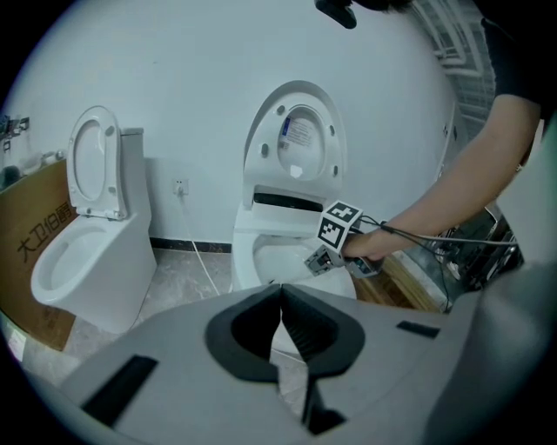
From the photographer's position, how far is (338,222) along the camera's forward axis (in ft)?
0.744

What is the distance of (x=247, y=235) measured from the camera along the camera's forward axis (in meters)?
0.439

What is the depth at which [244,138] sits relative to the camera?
0.511m

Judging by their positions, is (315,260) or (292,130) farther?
(292,130)

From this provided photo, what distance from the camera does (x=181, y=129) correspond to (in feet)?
1.364

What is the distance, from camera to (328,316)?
0.059 m

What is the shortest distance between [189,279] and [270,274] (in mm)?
463

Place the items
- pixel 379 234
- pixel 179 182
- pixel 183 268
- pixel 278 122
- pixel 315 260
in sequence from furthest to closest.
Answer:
1. pixel 183 268
2. pixel 179 182
3. pixel 278 122
4. pixel 315 260
5. pixel 379 234

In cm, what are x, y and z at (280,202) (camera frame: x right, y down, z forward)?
(0.7, -7.3, 47.8)

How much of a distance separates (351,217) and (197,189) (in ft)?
2.149

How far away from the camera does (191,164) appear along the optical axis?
1.675ft

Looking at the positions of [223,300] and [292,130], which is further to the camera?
[292,130]

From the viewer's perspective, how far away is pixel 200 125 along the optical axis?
1.424 ft

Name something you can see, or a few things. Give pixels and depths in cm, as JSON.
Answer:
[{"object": "toilet bowl", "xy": [260, 253], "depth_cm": 53.1}]

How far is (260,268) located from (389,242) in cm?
43.7

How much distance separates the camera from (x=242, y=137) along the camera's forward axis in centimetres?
50.7

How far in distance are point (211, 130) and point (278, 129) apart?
0.306 metres

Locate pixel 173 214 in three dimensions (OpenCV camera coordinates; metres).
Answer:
(-0.572, -0.041, 0.604)
